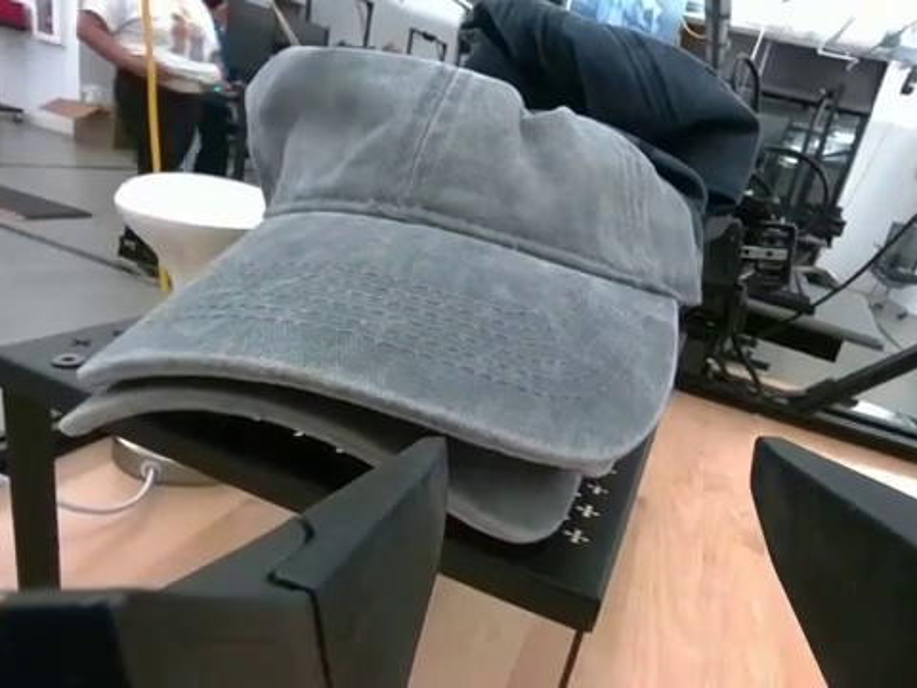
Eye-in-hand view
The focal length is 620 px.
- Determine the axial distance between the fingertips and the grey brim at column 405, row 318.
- ~3.4 centimetres
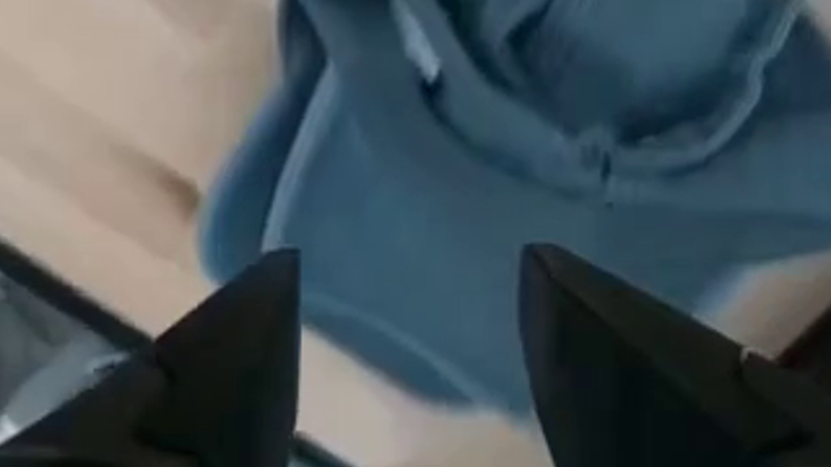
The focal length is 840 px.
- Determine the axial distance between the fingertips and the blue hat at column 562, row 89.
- ~20.7 centimetres
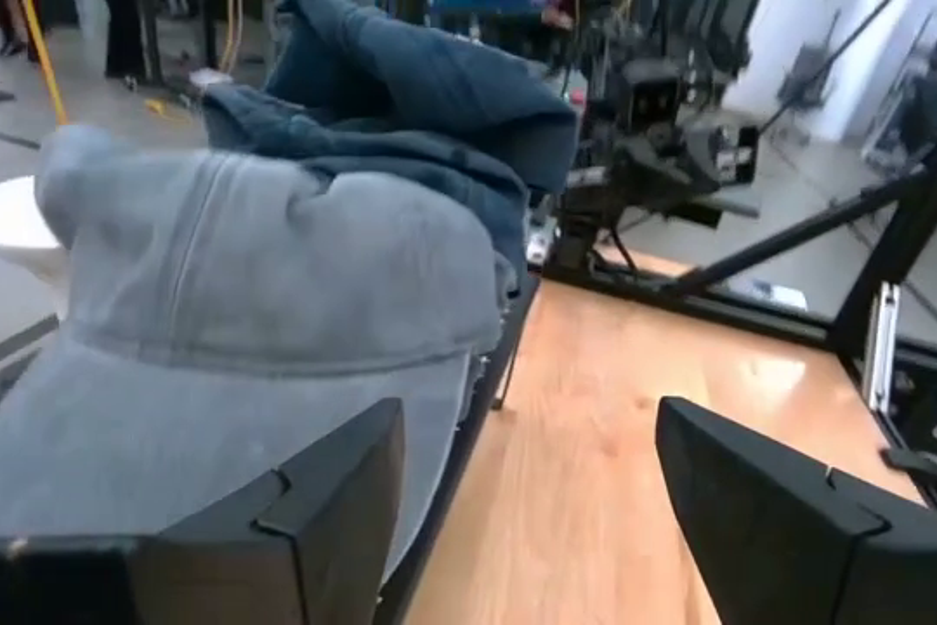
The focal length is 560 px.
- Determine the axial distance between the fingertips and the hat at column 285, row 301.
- ~7.7 centimetres
